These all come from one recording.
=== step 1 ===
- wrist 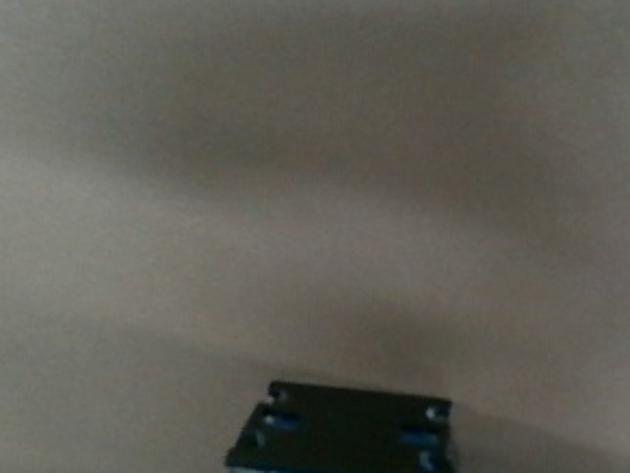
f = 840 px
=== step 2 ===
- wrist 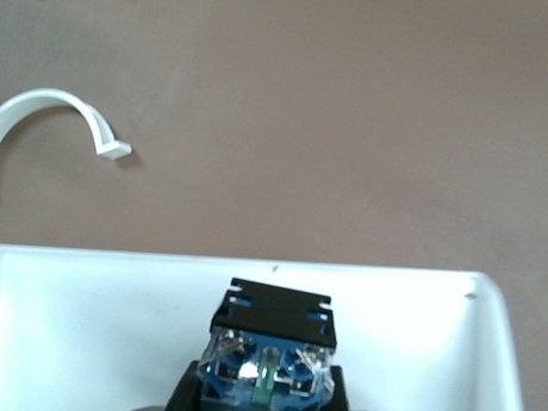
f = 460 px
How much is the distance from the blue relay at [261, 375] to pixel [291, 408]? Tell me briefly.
Around 1.3 cm, point to point.
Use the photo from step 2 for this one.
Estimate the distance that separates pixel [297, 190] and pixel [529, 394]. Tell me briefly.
Straight line: 27.3 cm.
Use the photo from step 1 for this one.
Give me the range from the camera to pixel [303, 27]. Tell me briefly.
Pixel [303, 27] sits about 13.0 cm away.
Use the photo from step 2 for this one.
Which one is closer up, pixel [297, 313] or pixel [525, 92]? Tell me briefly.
Pixel [297, 313], I think.
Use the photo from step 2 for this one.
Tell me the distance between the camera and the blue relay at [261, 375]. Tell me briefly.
That's 12.5 cm.
